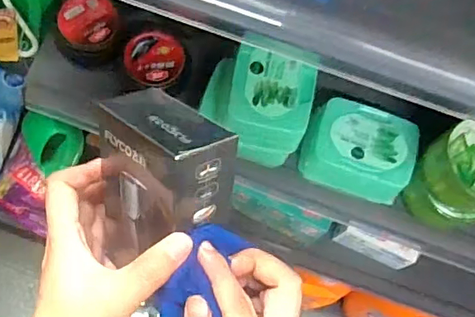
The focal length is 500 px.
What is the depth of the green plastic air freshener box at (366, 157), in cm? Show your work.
Endpoints: (305, 132), (414, 168)
Real size ≈ 13.9 cm
Size in pixels = √((414 - 305)² + (168 - 132)²) = 115 px
Depth = focal length · real size / size in pixels = 500 · 13.9 / 115 = 60.4 cm
